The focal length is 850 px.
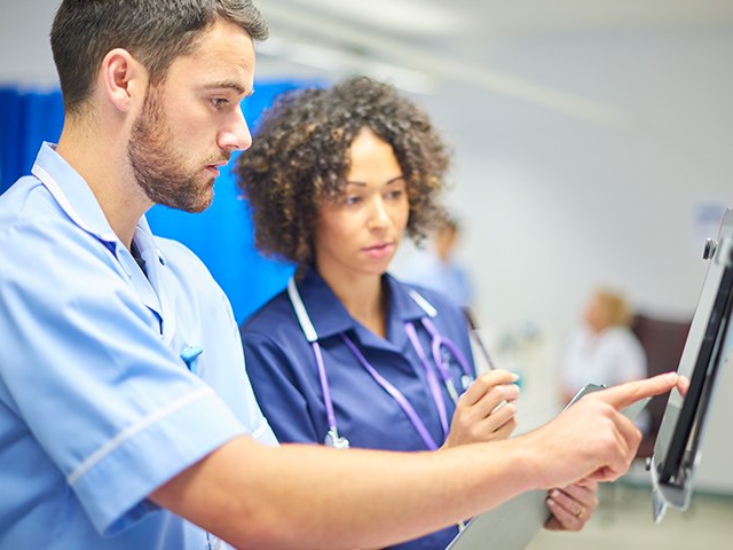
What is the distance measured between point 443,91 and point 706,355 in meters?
6.13

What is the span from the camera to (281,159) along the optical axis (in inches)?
63.8

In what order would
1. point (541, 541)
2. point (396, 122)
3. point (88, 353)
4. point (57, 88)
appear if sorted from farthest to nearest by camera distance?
point (541, 541), point (57, 88), point (396, 122), point (88, 353)

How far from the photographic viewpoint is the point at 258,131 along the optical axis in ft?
5.59

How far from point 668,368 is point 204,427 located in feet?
16.3

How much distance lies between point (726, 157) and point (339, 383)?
518 cm

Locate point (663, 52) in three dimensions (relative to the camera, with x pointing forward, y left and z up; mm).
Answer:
(6072, -2135, 1600)

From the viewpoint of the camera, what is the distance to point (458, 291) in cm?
601

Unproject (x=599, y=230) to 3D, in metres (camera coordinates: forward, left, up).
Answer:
(6.29, -1.73, 0.33)

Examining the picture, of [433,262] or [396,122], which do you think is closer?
[396,122]

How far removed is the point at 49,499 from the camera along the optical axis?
35.8 inches

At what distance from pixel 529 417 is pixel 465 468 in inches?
124

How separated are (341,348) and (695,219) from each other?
200 inches

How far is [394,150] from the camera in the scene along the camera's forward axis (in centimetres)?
162

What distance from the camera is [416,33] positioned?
6708 millimetres

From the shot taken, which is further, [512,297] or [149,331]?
[512,297]

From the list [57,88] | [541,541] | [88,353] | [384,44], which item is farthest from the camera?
[541,541]

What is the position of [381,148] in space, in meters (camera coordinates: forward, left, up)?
(1.60, -0.03, 0.24)

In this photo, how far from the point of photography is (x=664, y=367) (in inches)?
212

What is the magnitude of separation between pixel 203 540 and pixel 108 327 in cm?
35

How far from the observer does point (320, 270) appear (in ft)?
5.25

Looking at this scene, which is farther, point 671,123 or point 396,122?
point 671,123

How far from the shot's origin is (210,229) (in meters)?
1.87
